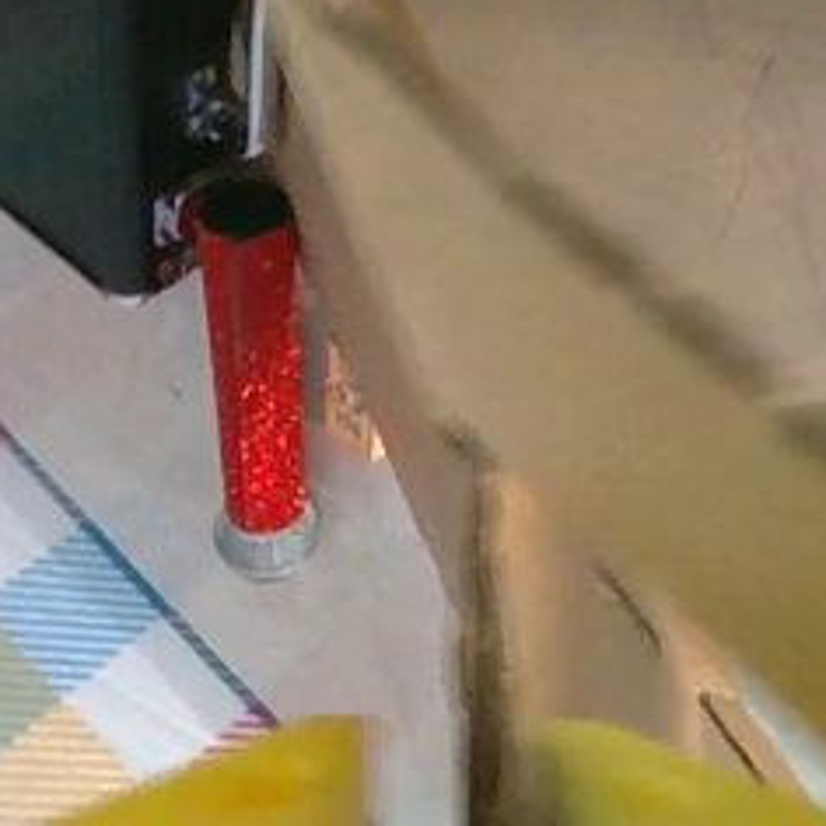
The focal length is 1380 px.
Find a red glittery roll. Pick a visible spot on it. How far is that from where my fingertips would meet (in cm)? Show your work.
Where the fingertips would meet: pixel (450, 789), depth: about 9.3 cm
Red glittery roll: pixel (246, 232), depth: about 53.7 cm
Ahead = object depth - fingertip depth = 53.7 - 9.3 = 44.4 cm
Right of the fingertips: about -7.2 cm
Down from the fingertips: about -5.0 cm
Straight-line distance = sqrt(ahead^2 + right^2 + down^2) = sqrt(44.4^2 + (-7.2)^2 + (-5.0)^2) = 45.3 cm
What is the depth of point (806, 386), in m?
0.436
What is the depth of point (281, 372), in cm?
59.3
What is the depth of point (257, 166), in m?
0.552
